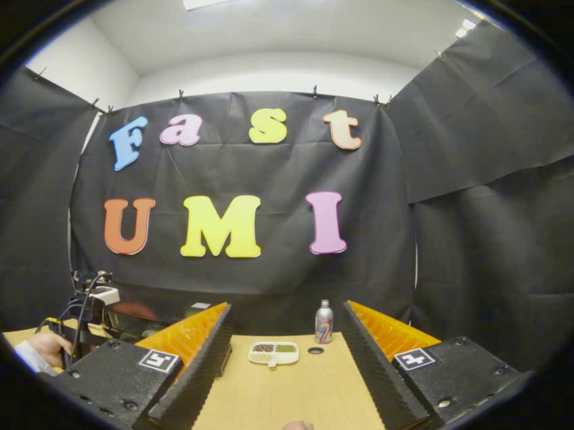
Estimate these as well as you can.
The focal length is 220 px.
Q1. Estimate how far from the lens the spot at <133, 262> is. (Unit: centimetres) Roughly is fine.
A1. 78 cm.

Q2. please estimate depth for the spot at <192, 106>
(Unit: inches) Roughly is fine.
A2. 38 in.

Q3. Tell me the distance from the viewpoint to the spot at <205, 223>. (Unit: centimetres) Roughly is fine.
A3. 89 cm.

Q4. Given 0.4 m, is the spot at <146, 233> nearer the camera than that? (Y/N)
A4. N.

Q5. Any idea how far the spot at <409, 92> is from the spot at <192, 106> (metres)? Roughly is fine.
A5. 1.15 m.

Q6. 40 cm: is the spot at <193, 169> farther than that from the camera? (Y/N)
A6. Y.

